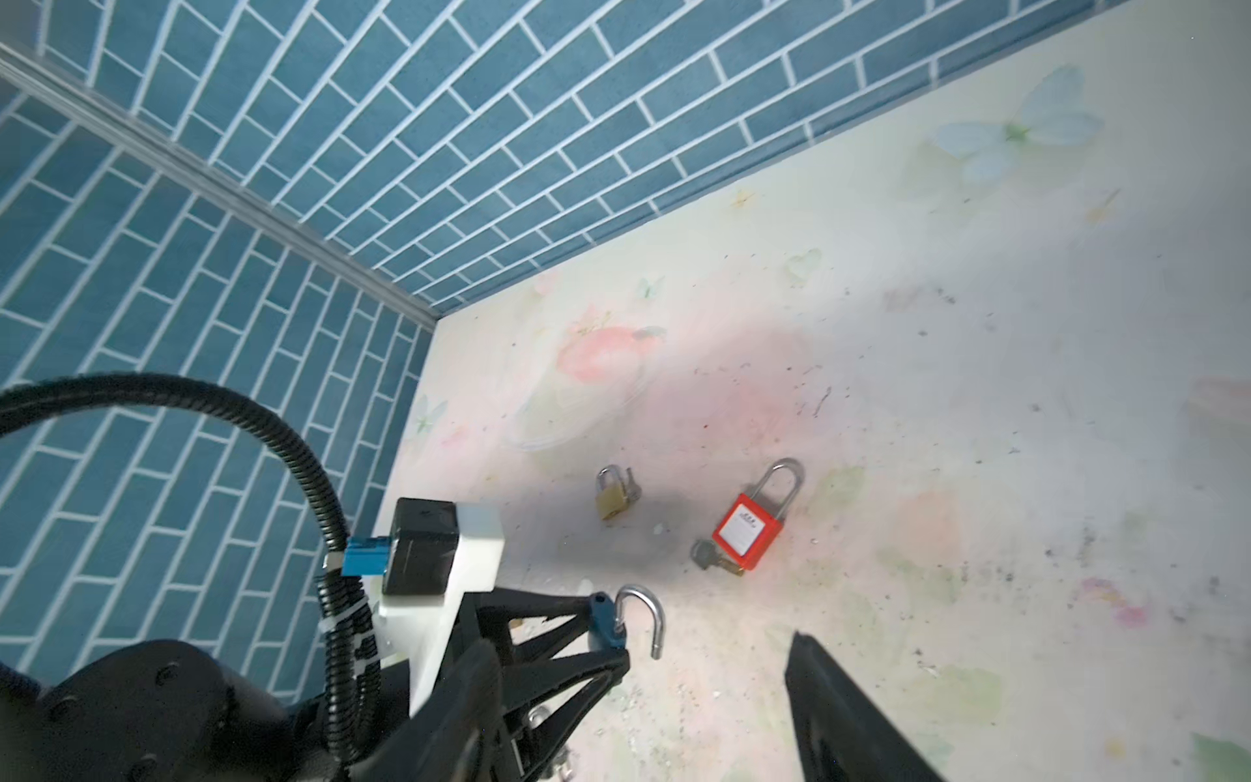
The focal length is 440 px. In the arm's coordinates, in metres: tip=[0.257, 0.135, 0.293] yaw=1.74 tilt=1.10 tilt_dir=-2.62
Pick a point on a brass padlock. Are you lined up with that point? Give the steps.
Brass padlock: at (611, 499)
Where the gripper would land, going straight down: (870, 673)
Error right in the image ≈ -0.212 m
Error up in the image ≈ 0.153 m
Image right, in the arm's axes = (cos(yaw), sin(yaw)) = (cos(1.74), sin(1.74)) = (-0.168, 0.986)
Image up, in the arm's axes = (-sin(yaw), cos(yaw)) = (-0.986, -0.168)
Move = error right * image right + error up * image up = -0.212 * (-0.168, 0.986) + 0.153 * (-0.986, -0.168) = (-0.115, -0.235) m
Target = tip + move = (0.257, 0.135) + (-0.115, -0.235) = (0.142, -0.100) m
Distance to move = sqrt((-0.115)^2 + (-0.235)^2) = 0.262 m
Lined up (within 0.02 m)? 0.262 >= 0.02, so no
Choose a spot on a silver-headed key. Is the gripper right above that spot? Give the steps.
Silver-headed key: at (711, 556)
Where the gripper would land, going straight down: (870, 673)
Error right in the image ≈ -0.108 m
Error up in the image ≈ 0.086 m
Image right, in the arm's axes = (cos(yaw), sin(yaw)) = (cos(1.74), sin(1.74)) = (-0.168, 0.986)
Image up, in the arm's axes = (-sin(yaw), cos(yaw)) = (-0.986, -0.168)
Move = error right * image right + error up * image up = -0.108 * (-0.168, 0.986) + 0.086 * (-0.986, -0.168) = (-0.067, -0.121) m
Target = tip + move = (0.257, 0.135) + (-0.067, -0.121) = (0.190, 0.014) m
Distance to move = sqrt((-0.067)^2 + (-0.121)^2) = 0.138 m
Lined up (within 0.02 m)? 0.138 >= 0.02, so no
